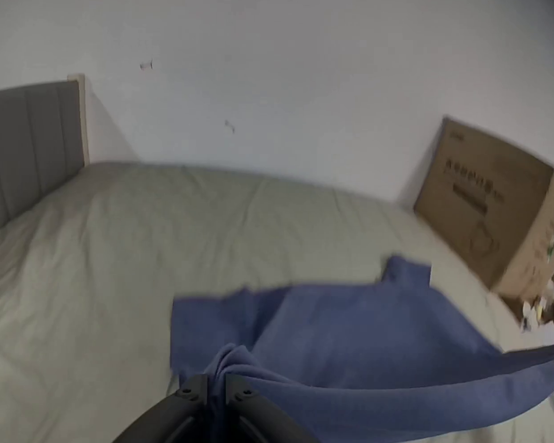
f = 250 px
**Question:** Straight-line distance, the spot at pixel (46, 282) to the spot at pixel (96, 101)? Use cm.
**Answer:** 81.0 centimetres

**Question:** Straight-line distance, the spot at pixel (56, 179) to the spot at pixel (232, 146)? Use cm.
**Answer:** 65.7 centimetres

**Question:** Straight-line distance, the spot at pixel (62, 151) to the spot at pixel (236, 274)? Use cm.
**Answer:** 76.9 centimetres

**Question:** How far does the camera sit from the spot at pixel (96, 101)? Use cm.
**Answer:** 75.3 centimetres

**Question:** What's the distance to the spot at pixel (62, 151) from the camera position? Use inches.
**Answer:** 25.2 inches

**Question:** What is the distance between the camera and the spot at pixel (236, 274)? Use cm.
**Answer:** 42.7 centimetres

